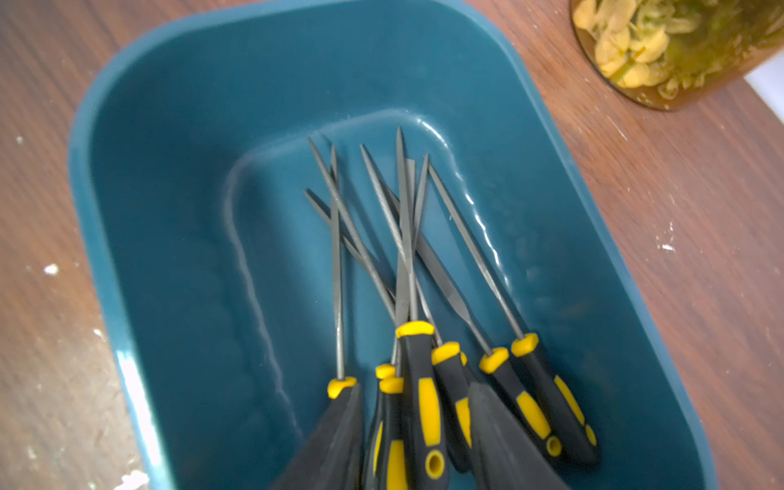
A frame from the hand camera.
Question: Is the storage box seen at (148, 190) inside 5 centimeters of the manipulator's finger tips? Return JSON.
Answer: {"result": false}

